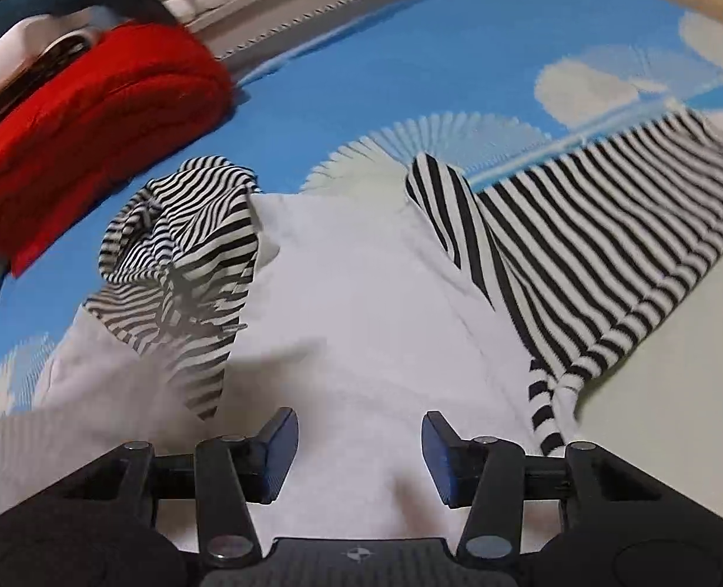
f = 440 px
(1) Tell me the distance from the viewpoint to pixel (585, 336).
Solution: That's 24.5 cm.
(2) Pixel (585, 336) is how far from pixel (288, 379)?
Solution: Roughly 20.0 cm.
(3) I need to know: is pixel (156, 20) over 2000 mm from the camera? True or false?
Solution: False
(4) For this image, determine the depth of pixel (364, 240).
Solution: 35.3 cm or so.
